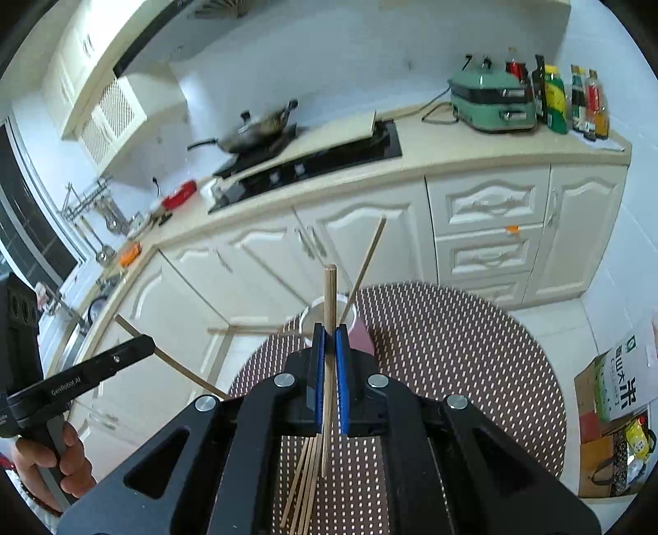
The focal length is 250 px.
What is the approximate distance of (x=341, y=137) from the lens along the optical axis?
71.3cm

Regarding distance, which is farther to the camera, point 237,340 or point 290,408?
point 237,340

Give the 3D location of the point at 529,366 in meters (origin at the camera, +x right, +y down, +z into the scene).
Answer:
(0.286, 0.140, 0.255)

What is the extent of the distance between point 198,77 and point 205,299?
1229 millimetres

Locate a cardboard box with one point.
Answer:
(617, 383)

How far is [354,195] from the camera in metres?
0.693

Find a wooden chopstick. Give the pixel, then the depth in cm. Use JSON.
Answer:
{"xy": [329, 296], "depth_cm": 11.4}

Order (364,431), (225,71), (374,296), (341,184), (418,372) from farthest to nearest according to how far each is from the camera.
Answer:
(225,71)
(341,184)
(374,296)
(418,372)
(364,431)

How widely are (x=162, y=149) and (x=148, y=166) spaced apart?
23.0cm

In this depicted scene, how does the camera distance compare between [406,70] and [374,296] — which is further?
[406,70]

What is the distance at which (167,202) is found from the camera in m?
1.330

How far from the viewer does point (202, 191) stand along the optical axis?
0.994 m

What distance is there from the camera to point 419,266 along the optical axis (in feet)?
2.767

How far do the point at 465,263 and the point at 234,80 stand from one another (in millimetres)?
1305

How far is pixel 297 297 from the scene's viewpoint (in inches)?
43.84

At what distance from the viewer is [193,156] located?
50.36 inches

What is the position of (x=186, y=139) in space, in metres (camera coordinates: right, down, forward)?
(-0.836, -0.760, 1.193)

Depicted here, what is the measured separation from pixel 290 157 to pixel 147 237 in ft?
3.457

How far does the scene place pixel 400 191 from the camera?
0.653m
